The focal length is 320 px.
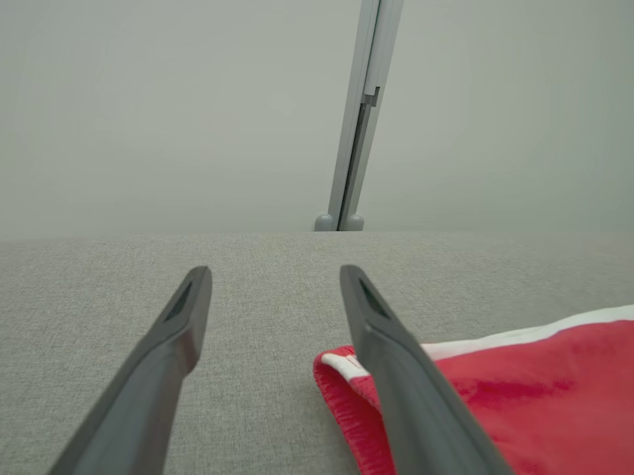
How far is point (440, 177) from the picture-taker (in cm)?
76.9

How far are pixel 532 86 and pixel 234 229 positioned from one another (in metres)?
0.691

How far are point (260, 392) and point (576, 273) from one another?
1.207 feet

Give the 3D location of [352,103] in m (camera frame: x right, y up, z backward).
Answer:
(0.067, 0.260, -0.647)

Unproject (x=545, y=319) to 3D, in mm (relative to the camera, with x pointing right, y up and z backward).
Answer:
(190, -69, -282)

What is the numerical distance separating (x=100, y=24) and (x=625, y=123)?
1.105m

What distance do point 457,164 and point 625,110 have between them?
16.19 inches

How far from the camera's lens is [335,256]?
0.345m

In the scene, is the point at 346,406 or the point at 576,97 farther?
the point at 576,97

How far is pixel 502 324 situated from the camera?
27.0 centimetres

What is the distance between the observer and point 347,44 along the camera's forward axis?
59.1cm

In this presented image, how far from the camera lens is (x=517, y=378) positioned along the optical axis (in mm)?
211

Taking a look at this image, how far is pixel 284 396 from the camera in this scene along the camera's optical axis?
0.187 metres

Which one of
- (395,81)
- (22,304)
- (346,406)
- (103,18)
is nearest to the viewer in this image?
(346,406)

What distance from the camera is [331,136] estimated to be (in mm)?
667

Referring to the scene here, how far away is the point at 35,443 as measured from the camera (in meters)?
0.142

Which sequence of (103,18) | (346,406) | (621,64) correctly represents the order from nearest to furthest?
1. (346,406)
2. (103,18)
3. (621,64)

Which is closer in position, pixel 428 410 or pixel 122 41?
pixel 428 410

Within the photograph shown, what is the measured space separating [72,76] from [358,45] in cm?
49.4

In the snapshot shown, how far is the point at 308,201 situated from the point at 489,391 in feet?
1.872

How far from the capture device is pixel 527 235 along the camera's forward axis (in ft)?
1.496

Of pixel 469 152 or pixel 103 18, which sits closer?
pixel 103 18

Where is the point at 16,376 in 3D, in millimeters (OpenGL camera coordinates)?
(-184, -85, -172)
